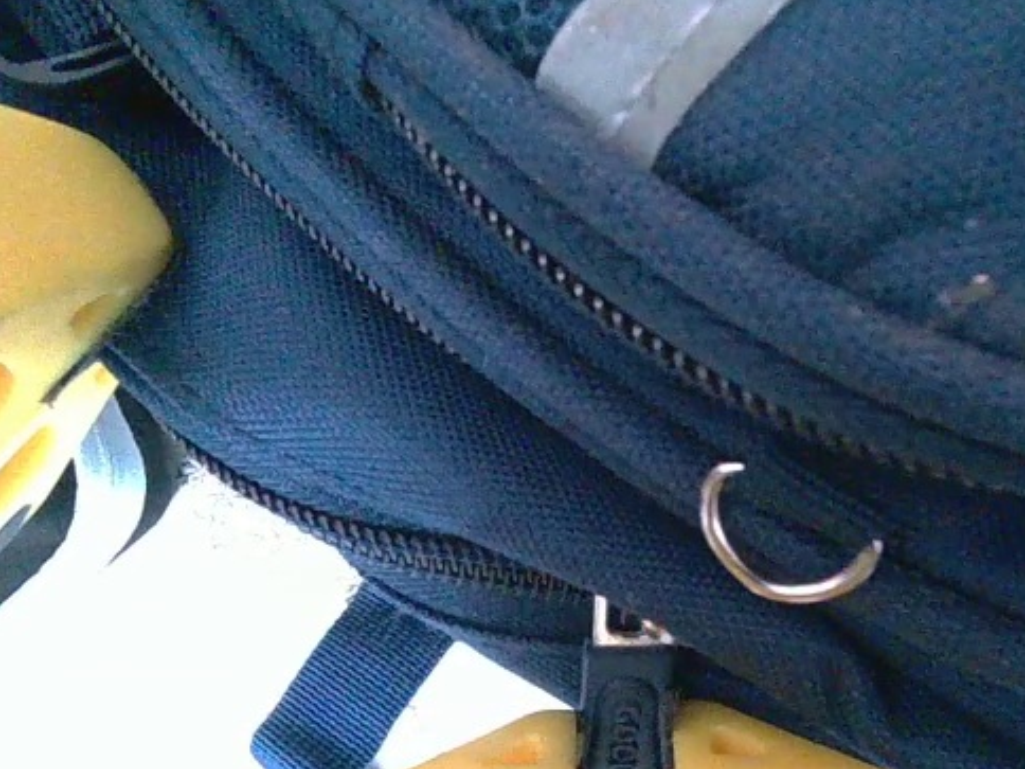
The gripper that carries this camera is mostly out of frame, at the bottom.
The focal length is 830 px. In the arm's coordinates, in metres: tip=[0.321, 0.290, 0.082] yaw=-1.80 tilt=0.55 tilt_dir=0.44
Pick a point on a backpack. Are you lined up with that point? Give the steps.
Backpack: at (570, 221)
Spot straight below the gripper: (622, 746)
Offset right in the image ~ 0.009 m (measured in the arm's xy plane; from this camera angle, the point appears left of the landing spot)
Offset up in the image ~ 0.051 m
Image right, in the arm's axes = (cos(yaw), sin(yaw)) = (cos(-1.80), sin(-1.80)) = (-0.227, -0.974)
Image up, in the arm's axes = (-sin(yaw), cos(yaw)) = (0.974, -0.227)
Move = offset right * image right + offset up * image up = 0.009 * (-0.227, -0.974) + 0.051 * (0.974, -0.227) = (0.048, -0.020) m
New position = tip + move = (0.321, 0.290) + (0.048, -0.020) = (0.369, 0.270) m
Distance to move = sqrt(0.048**2 + (-0.020)**2) = 0.052 m
Lined up (within 0.02 m)? 0.052 >= 0.02, so no
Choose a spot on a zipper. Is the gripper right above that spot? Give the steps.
Zipper: at (574, 289)
Spot straight below the gripper: (622, 746)
Offset right in the image ~ 0.008 m (measured in the arm's xy plane; from this camera angle, the point appears left of the landing spot)
Offset up in the image ~ 0.047 m
Image right, in the arm's axes = (cos(yaw), sin(yaw)) = (cos(-1.80), sin(-1.80)) = (-0.227, -0.974)
Image up, in the arm's axes = (-sin(yaw), cos(yaw)) = (0.974, -0.227)
Move = offset right * image right + offset up * image up = 0.008 * (-0.227, -0.974) + 0.047 * (0.974, -0.227) = (0.044, -0.018) m
New position = tip + move = (0.321, 0.290) + (0.044, -0.018) = (0.365, 0.272) m
Distance to move = sqrt(0.044**2 + (-0.018)**2) = 0.048 m
Lined up (within 0.02 m)? 0.048 >= 0.02, so no
